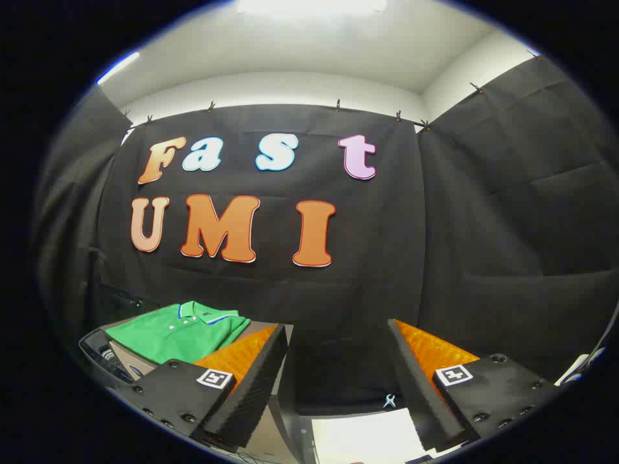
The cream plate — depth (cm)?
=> cream plate not visible
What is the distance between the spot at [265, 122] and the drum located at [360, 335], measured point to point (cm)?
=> not visible
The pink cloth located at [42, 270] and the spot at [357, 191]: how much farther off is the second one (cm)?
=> pink cloth not found
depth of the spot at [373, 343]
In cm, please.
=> 99.9 centimetres
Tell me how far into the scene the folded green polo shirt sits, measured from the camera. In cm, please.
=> 37.0 centimetres
